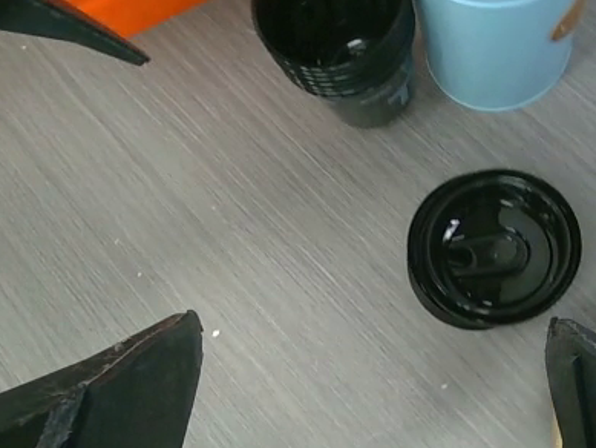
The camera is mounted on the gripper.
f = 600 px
When the cup at pixel <336, 23> is pulled away from the lids at pixel <494, 247>, which side of the cup at pixel <336, 23> goes last, left or right?

Right

Starting at the middle of the photo, does the path to the lids at pixel <494, 247> head away from or towards the right border?

Towards

